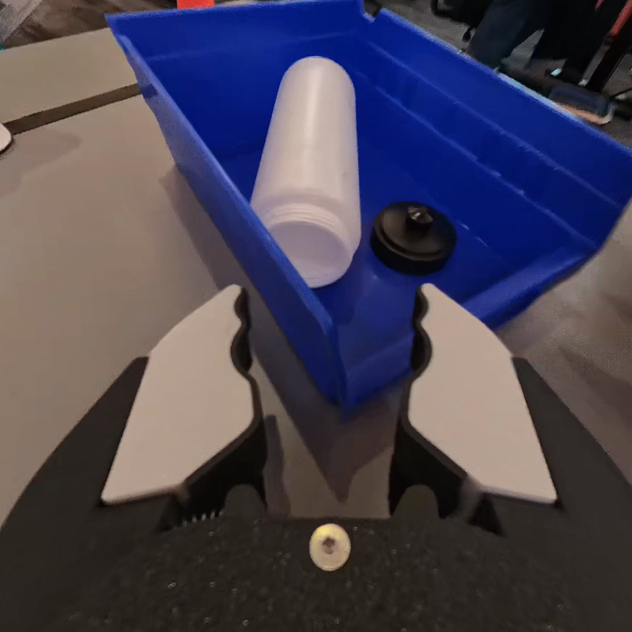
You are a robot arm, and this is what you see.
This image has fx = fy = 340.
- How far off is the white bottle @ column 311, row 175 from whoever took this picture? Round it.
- 8in
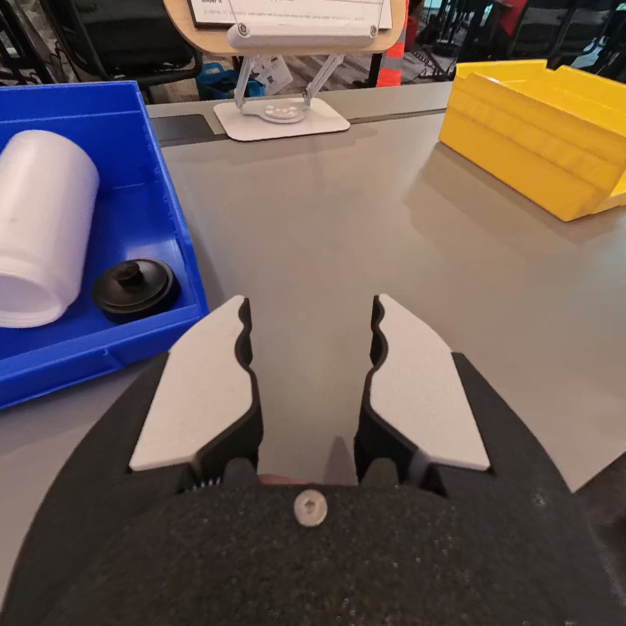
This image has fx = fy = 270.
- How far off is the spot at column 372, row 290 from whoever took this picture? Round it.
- 11in
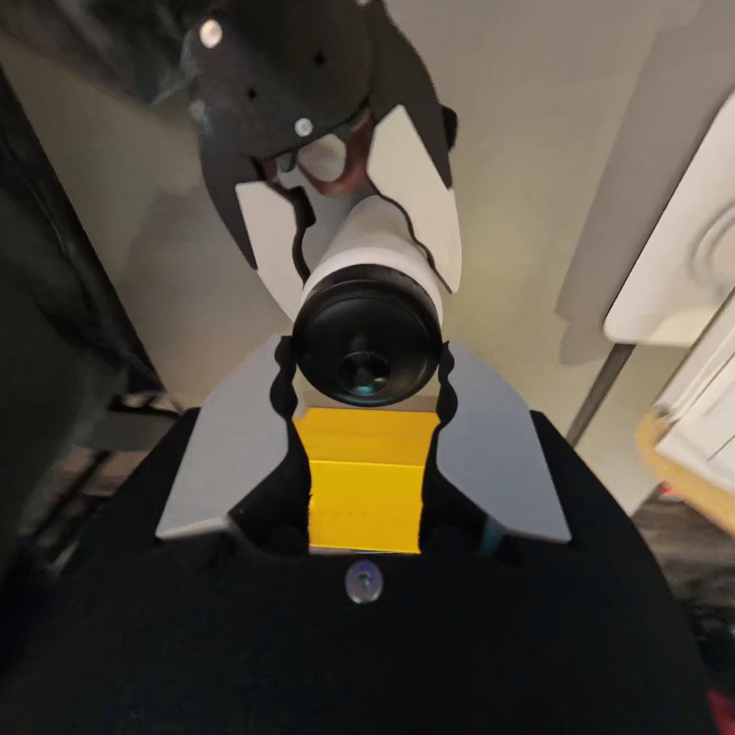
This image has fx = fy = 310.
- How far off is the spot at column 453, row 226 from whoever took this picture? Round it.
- 6in
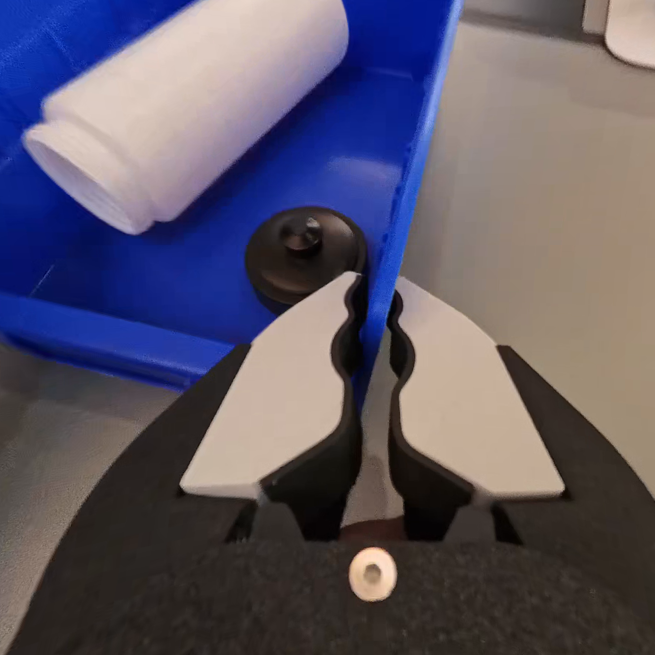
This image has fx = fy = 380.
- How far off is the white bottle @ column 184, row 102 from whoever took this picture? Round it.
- 8in
